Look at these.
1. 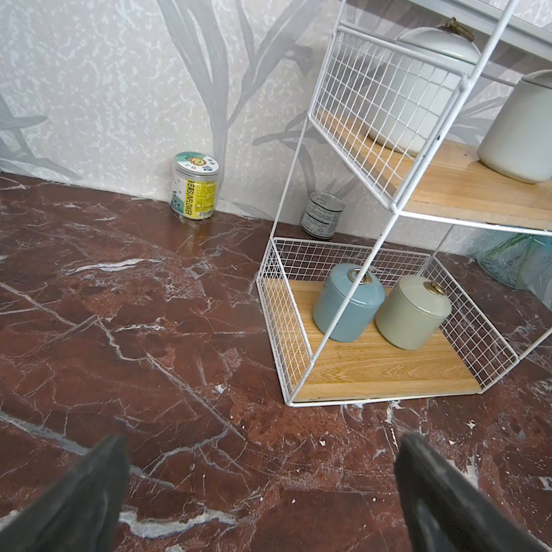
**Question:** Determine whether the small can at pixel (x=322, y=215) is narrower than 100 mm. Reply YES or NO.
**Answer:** YES

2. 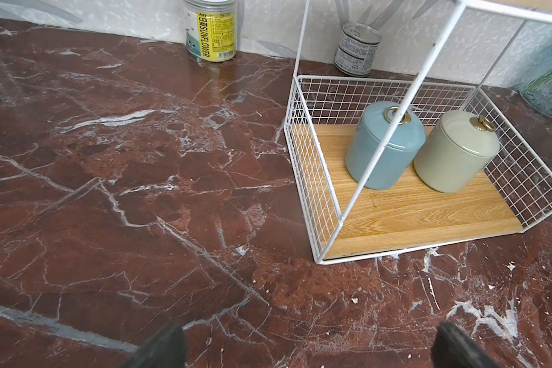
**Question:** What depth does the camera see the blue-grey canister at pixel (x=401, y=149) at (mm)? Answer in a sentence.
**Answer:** It's about 294 mm away.

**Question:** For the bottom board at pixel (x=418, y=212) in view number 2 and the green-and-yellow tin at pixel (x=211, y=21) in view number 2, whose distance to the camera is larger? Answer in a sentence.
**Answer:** The green-and-yellow tin is farther.

